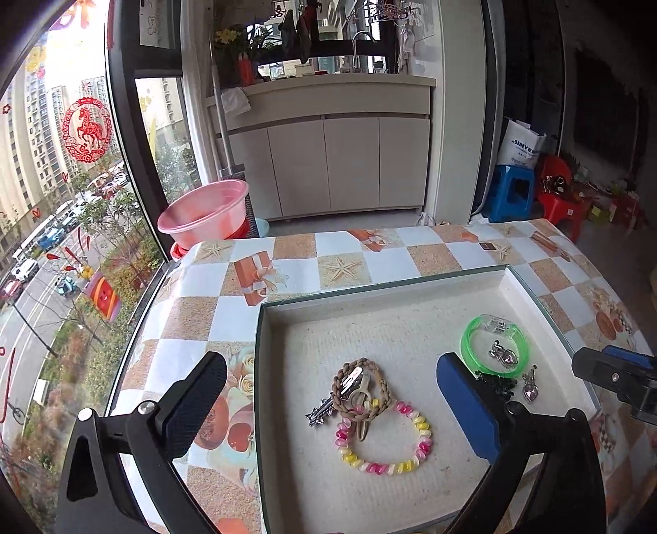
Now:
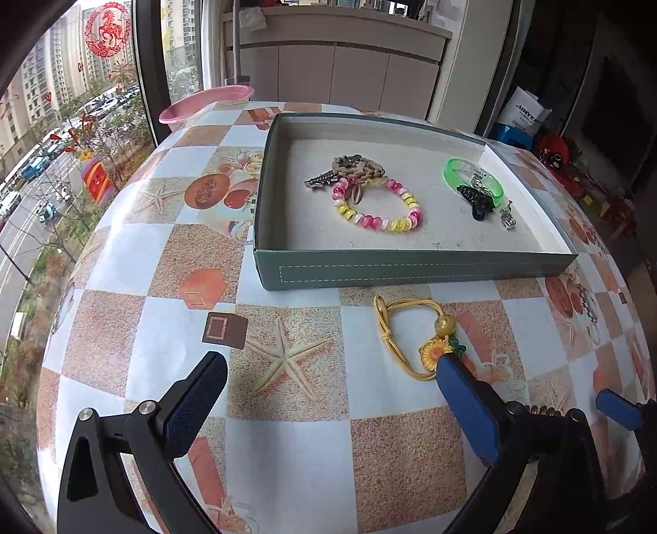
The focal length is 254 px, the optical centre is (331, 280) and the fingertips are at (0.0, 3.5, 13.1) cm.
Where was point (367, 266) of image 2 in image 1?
out of view
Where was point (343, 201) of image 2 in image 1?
[347, 449]
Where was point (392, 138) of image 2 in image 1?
[397, 300]
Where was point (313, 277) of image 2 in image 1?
out of view
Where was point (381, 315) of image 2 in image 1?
out of view
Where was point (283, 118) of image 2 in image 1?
[270, 308]
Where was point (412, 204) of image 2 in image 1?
[422, 431]
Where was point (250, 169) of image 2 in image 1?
[246, 388]
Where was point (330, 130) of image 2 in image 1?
[326, 309]
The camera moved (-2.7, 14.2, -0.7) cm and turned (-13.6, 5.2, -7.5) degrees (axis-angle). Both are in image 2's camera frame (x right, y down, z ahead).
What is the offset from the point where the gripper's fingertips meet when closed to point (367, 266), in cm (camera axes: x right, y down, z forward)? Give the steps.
Match in image 1: out of view, so can't triangulate
Depth ≈ 13.7 cm
Right of the camera = (x - centre x) · depth / focal length = (367 - 331) · 13.7 / 254 = 1.9 cm
Down from the camera = (y - centre y) · depth / focal length = (266 - 280) · 13.7 / 254 = -0.8 cm
Offset = (right, down, depth) - fingertips = (1.9, -0.8, 13.7) - (0.0, 3.5, 13.1) = (1.9, -4.3, 0.6) cm
Between the fingers? no
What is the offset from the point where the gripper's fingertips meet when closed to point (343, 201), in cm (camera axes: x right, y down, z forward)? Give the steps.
Match in image 1: (347, 449)
Lens distortion: too large to triangulate
Depth ≈ 18.5 cm
Right of the camera ≈ 0.9 cm
Down from the camera ≈ -6.0 cm
Offset = (right, down, depth) - fingertips = (0.9, -6.0, 18.5) - (0.0, 3.5, 13.1) = (0.9, -9.5, 5.4) cm
Between the fingers? no
